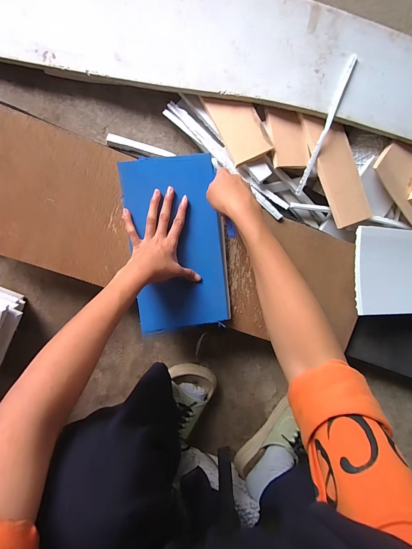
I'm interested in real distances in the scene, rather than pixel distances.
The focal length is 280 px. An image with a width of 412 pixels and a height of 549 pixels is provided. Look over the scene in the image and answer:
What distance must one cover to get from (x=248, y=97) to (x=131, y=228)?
0.300m

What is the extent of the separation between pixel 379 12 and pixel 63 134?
2.177 feet

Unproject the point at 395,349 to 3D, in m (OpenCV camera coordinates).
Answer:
(0.413, 0.163, 0.602)

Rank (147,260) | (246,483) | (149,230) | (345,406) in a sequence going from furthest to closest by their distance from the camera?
(246,483) > (149,230) > (147,260) > (345,406)

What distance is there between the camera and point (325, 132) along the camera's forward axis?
1.600 feet

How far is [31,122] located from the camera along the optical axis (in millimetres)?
434

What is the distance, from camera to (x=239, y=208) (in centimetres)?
34.4

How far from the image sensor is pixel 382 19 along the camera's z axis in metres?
0.564

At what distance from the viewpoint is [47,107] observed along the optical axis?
0.498 meters

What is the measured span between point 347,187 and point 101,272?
472 mm

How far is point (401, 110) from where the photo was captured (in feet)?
1.764

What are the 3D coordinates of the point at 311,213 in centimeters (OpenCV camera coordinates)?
(21.3, -12.4, 56.0)

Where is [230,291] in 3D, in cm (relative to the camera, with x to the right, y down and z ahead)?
(4.6, 3.1, 51.0)

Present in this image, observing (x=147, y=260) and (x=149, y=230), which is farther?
(x=149, y=230)

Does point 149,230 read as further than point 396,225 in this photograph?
No

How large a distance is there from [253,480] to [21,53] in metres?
0.892

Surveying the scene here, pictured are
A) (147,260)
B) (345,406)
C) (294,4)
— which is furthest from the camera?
(294,4)

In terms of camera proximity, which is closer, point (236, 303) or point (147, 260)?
point (147, 260)

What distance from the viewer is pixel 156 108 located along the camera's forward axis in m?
0.511

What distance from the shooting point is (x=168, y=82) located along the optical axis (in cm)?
47.3

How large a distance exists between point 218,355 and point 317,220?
0.348m

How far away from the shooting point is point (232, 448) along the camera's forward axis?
0.612m

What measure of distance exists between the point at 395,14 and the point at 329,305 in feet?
1.990
